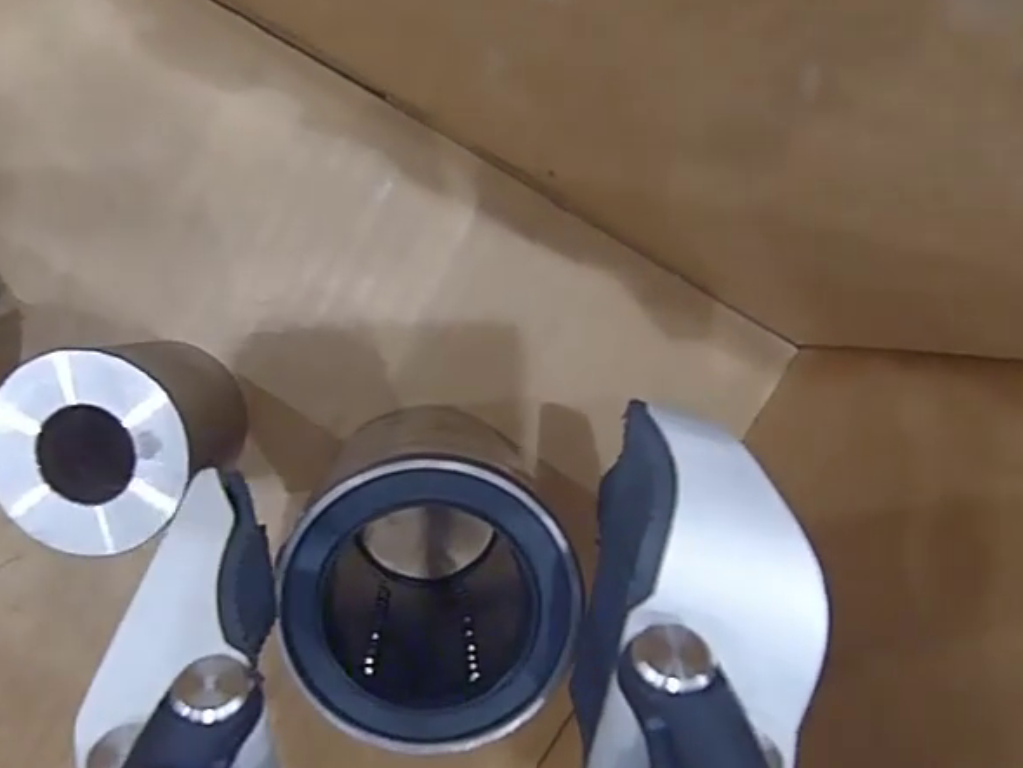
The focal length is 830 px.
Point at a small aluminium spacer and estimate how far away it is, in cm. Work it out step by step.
Pixel: (85, 450)
Edge pixels: (106, 349), (122, 553)
Apparent size = sqrt((122 - 106)^2 + (553 - 349)^2) = 205 px
Real size: about 3.8 cm
Distance = focal length * real size / apparent size = 830 * 3.8 / 205 = 15.4 cm
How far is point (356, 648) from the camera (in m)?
0.149
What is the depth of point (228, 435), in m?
0.182
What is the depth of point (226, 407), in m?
0.182
